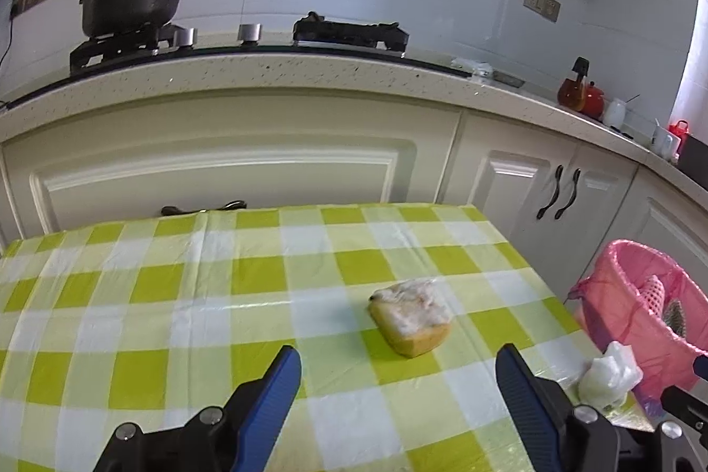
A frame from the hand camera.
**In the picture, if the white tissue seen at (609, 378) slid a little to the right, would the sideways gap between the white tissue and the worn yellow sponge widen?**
yes

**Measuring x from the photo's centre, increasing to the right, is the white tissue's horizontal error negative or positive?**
positive

